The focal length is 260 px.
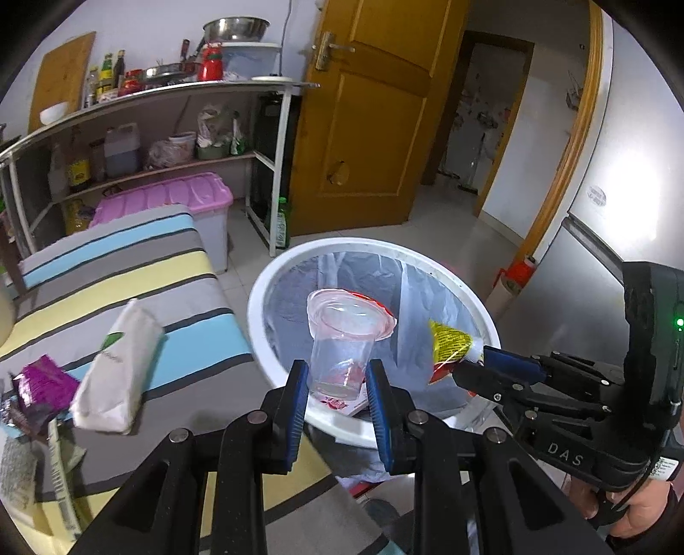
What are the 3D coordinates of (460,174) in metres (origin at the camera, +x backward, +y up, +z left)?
(-2.939, 1.644, -1.603)

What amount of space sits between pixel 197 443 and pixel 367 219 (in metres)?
1.477

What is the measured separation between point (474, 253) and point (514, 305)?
3.664ft

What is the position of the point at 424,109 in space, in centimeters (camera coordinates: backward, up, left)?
(-107.7, 100.4, -45.2)

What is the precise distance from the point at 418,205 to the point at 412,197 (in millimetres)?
571

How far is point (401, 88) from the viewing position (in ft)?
3.072

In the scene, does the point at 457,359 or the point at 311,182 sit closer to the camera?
the point at 457,359

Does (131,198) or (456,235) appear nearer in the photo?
(131,198)

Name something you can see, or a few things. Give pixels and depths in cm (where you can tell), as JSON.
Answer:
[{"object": "white bin", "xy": [483, 316], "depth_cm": 25.4}, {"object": "tissue pack", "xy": [118, 369], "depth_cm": 11.0}, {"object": "clear cup", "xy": [342, 342]}]

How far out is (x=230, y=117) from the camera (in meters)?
0.838

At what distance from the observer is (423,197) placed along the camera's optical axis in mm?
2224

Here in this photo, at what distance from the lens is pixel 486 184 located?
203.9 centimetres

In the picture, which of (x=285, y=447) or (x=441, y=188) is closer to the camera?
(x=285, y=447)

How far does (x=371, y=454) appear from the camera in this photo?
168 millimetres

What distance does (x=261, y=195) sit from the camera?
1.154 meters

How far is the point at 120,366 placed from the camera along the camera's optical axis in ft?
0.367

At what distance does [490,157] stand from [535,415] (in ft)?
12.680

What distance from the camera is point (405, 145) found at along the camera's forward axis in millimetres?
1205
